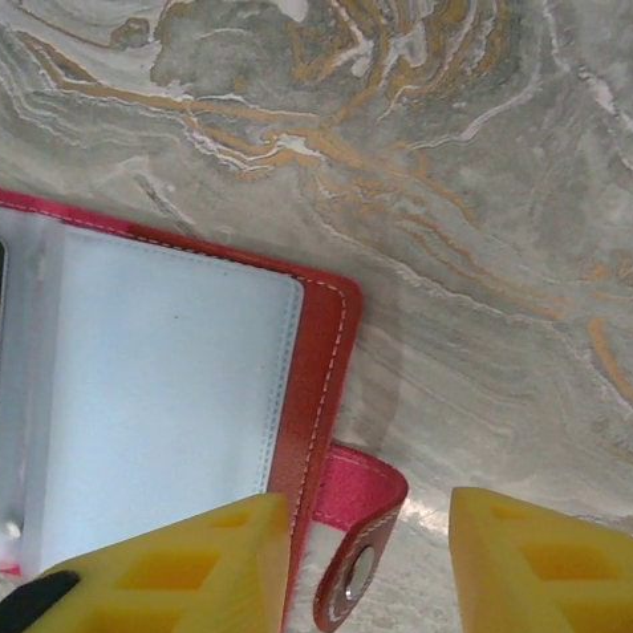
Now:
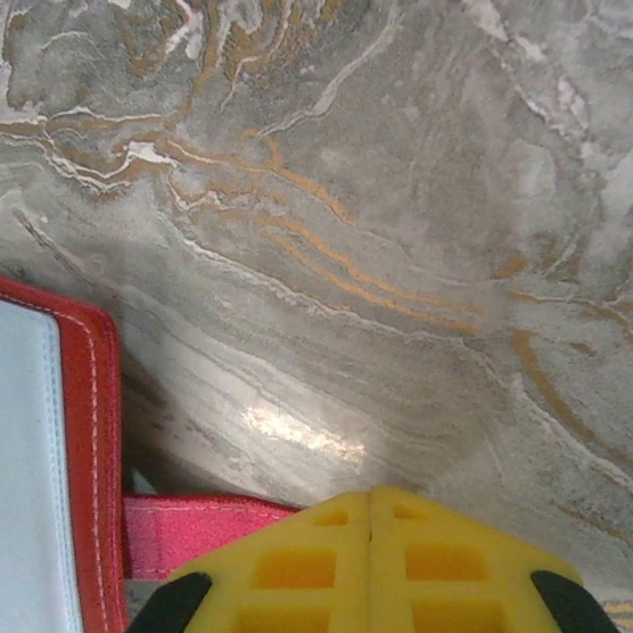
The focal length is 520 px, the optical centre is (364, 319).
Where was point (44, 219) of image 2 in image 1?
[170, 188]
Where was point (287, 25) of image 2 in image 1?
[447, 68]
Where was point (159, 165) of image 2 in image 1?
[308, 157]
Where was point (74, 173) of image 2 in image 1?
[215, 151]
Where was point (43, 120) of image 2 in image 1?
[188, 99]
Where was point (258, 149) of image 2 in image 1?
[406, 158]
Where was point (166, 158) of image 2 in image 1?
[316, 152]
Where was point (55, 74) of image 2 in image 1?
[211, 62]
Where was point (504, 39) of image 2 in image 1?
[613, 113]
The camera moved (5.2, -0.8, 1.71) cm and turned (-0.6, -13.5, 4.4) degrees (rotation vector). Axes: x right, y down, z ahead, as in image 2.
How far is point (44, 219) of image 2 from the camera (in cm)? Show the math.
Same point in image 1: (170, 188)
Lens distortion: small
Corrected for the turn = (170, 188) rotated by (0.6, 13.5, -4.4) degrees = (291, 200)
Disparity in x = 291 - 44 = 247 px
Pixels from centre = 291 - 364 = -73 px
Depth = (focal length · move right - pixels from centre · move ahead) / disparity = (520 · 5.2 - (-73) · 1.71) / 247 = (2704 - (-124.83)) / 247 = 2828.83 / 247 = 11.5 cm
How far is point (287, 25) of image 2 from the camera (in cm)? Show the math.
Same point in image 1: (447, 68)
Lens distortion: small
Corrected for the turn = (447, 68) rotated by (0.6, 13.5, -4.4) degrees = (559, 34)
Disparity in x = 559 - 287 = 272 px
Pixels from centre = 559 - 364 = 195 px
Depth = (focal length · move right - pixels from centre · move ahead) / disparity = (520 · 5.2 - 195 · 1.71) / 272 = (2704 - 333.45) / 272 = 2370.55 / 272 = 8.7 cm
